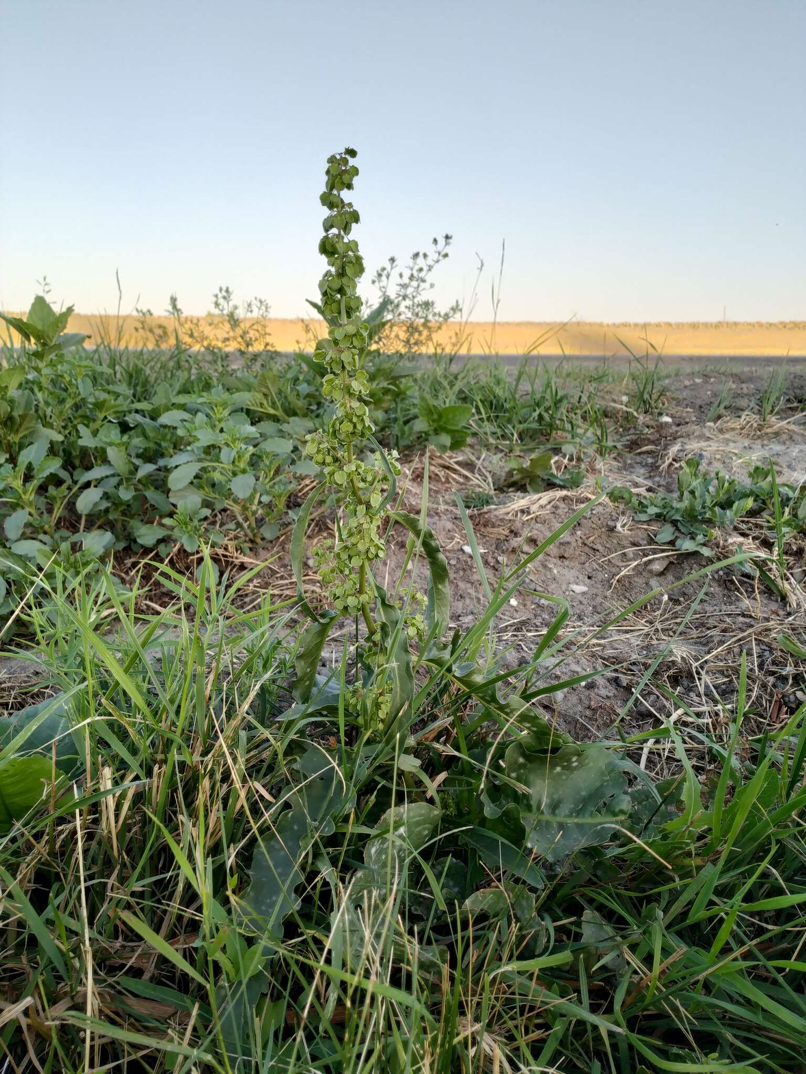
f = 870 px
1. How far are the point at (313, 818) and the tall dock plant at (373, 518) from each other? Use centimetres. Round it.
About 22 cm, straight-line.
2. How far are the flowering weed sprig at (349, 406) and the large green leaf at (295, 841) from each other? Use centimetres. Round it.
About 31 cm, straight-line.
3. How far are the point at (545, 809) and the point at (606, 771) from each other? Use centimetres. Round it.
About 5 cm, straight-line.
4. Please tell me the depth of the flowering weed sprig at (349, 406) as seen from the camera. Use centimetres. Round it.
About 61 cm from the camera.
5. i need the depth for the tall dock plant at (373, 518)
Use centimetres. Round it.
Looks like 64 cm.
